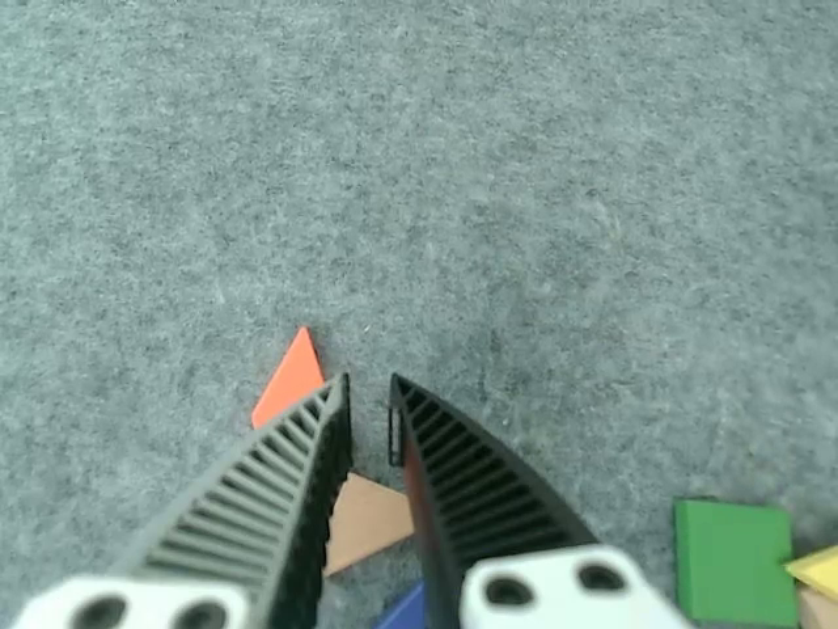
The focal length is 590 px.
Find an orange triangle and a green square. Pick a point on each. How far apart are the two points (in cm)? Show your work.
Orange triangle: at (297, 374), depth ≈ 18.9 cm
Green square: at (735, 547), depth ≈ 18.9 cm
Offset across the image ≈ 15.0 cm
Depth offset = 18.9 − 18.9 = 0.0 cm
Total distance = √(offset across the image² + depth offset²) = √(15.0² + 0.0²) = 15.0 cm
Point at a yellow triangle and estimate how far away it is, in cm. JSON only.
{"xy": [816, 569], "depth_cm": 18.2}
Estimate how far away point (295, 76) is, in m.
0.248
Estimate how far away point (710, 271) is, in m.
0.237
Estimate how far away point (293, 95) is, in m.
0.244
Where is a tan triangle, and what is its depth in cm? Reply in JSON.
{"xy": [371, 518], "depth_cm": 17.7}
